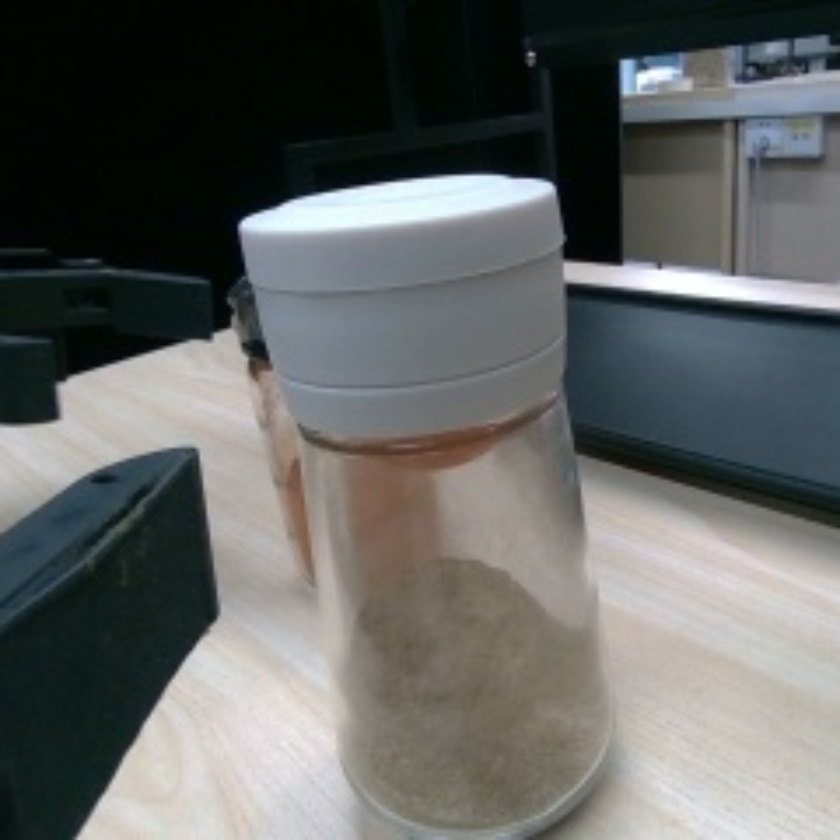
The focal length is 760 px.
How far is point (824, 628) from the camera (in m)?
0.238
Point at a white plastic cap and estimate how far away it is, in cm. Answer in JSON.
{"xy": [407, 302], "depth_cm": 12.1}
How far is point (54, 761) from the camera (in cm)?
6.2
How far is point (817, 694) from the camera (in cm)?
21.3
